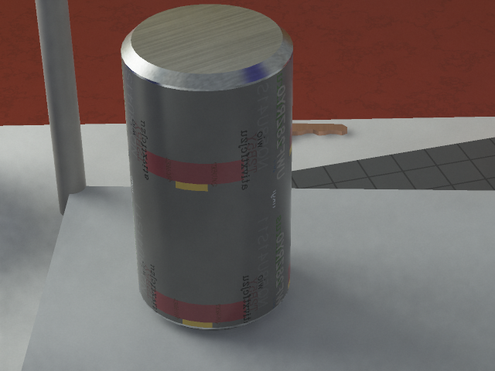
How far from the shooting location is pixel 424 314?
1.690 feet

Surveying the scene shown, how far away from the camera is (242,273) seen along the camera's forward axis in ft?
1.604

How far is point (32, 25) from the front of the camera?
2.314 metres

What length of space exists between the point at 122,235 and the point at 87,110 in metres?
1.504

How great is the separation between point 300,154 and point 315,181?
0.089ft

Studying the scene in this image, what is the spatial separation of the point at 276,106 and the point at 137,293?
0.120m

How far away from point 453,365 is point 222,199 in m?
0.116

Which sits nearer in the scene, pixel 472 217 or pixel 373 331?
pixel 373 331

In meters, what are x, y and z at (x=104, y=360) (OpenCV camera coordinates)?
(-0.058, 0.071, 0.493)

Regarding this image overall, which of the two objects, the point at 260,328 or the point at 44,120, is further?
the point at 44,120

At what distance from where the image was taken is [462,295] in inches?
20.67

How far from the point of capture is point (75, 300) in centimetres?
52.5

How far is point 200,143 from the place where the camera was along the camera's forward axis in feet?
1.480

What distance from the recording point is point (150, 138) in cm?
45.9

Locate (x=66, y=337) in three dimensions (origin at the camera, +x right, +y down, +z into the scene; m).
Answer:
(-0.075, 0.063, 0.505)

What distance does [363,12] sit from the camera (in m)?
2.346

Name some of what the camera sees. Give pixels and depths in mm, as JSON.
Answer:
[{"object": "can", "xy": [210, 162], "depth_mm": 456}]

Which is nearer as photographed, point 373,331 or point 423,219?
point 373,331
